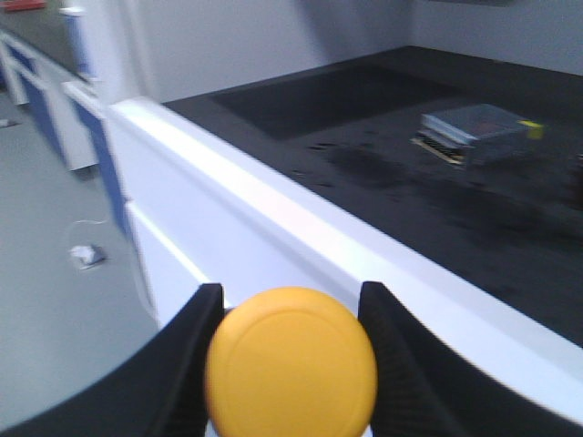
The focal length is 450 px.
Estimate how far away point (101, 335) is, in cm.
153.9
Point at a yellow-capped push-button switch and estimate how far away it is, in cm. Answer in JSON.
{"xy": [292, 366], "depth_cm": 9.5}
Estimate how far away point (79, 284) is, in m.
1.772
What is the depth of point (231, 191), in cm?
49.7
